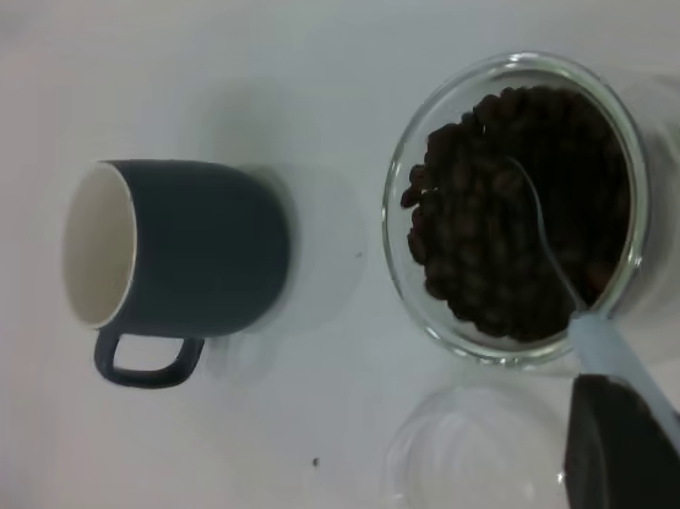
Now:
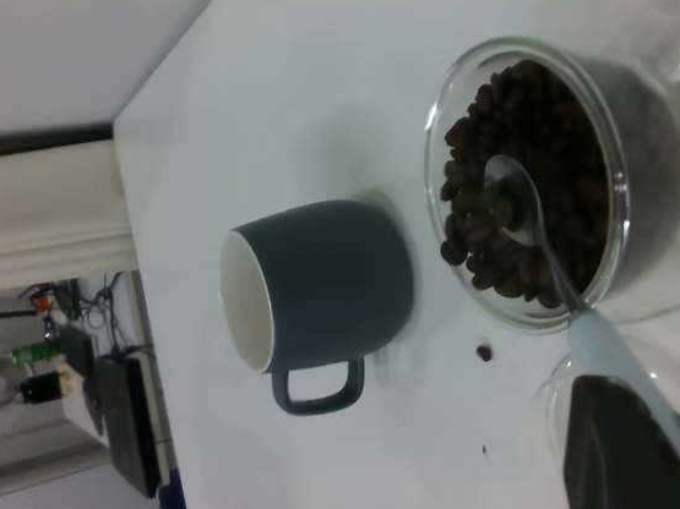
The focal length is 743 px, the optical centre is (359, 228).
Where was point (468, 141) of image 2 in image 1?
[452, 150]
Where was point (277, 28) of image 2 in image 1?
out of view
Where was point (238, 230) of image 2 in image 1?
[111, 164]
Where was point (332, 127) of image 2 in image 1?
[240, 90]
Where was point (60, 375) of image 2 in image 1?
out of view
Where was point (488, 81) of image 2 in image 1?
[497, 93]
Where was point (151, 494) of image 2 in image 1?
out of view
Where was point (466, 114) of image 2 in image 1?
[457, 121]
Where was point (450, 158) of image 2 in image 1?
[421, 162]
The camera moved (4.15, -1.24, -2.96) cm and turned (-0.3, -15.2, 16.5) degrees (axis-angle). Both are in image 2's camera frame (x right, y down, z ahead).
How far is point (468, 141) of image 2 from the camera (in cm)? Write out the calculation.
Same point in image 1: (452, 150)
Lens distortion: small
Without the rotation = (452, 150) rotated by (0.3, 15.2, -16.5) degrees = (632, 86)
Parallax in x = 632 - 468 = 164 px
Pixels from centre = 632 - 359 = 273 px
Depth = (focal length * move right - pixels from centre * move ahead) / parallax = (743 * 4.15 - 273 * (-2.96)) / 164 = (3083.45 - (-808.08)) / 164 = 3891.53 / 164 = 23.7 cm
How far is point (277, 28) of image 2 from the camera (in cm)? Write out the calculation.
Same point in image 1: out of view, so can't triangulate
Depth ≈ 50.3 cm
